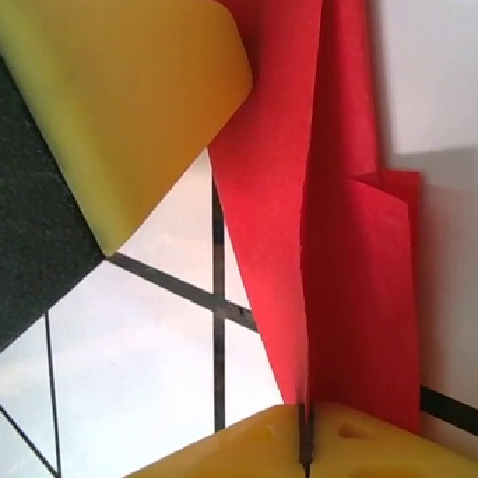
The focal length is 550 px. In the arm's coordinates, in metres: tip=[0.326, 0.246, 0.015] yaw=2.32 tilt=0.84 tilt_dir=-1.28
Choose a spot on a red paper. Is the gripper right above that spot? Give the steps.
Red paper: pixel (319, 220)
Where the gripper would land: (332, 423)
Error right in the image ≈ 0.004 m
Error up in the image ≈ 0.038 m
Image right, in the arm's axes = (cos(yaw), sin(yaw)) = (cos(2.32), sin(2.32)) = (-0.681, 0.732)
Image up, in the arm's axes = (-sin(yaw), cos(yaw)) = (-0.732, -0.681)
Move = error right · image right + error up · image up = 0.004 · (-0.681, 0.732) + 0.038 · (-0.732, -0.681) = (-0.031, -0.023) m
New position = tip + move = (0.326, 0.246) + (-0.031, -0.023) = (0.295, 0.223) m
Distance to move = √((-0.031)² + (-0.023)²) = 0.039 m
Lined up (within 0.02 m)? 0.039 ≥ 0.02, so no
